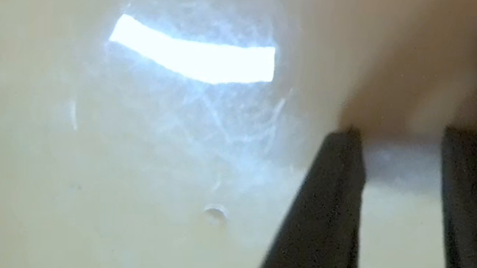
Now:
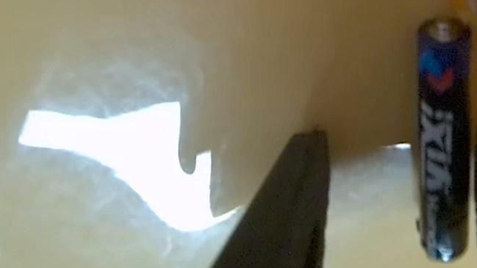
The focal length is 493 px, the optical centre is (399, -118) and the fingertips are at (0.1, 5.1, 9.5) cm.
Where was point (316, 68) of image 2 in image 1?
[389, 45]
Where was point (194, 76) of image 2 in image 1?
[265, 29]
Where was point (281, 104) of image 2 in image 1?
[345, 73]
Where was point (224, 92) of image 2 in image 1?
[291, 51]
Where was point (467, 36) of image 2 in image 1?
out of view
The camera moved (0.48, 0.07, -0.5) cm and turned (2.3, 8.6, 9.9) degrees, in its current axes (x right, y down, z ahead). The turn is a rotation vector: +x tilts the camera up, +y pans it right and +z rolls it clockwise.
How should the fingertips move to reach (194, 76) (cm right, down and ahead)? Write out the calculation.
Match in image 1: (265, 29)
Lens distortion: small, but non-square pixels can throw off triangulation
Depth by eye ≈ 9.3 cm
Right of the camera ≈ -3.9 cm
Down from the camera ≈ 3.4 cm
Offset = (right, down, depth) − fingertips = (-3.9, 3.4, 9.3) − (0.1, 5.1, 9.5) = (-4.0, -1.7, -0.2) cm
Would the fingertips close on that exact spot? maybe
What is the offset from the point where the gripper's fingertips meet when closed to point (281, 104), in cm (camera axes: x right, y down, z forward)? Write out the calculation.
Match in image 1: (345, 73)
Lens distortion: small, but non-square pixels can throw off triangulation
Depth by eye ≈ 9.7 cm
Right of the camera ≈ -2.3 cm
Down from the camera ≈ 4.1 cm
Offset = (right, down, depth) − fingertips = (-2.3, 4.1, 9.7) − (0.1, 5.1, 9.5) = (-2.4, -1.0, 0.2) cm
Would the fingertips close on that exact spot? maybe
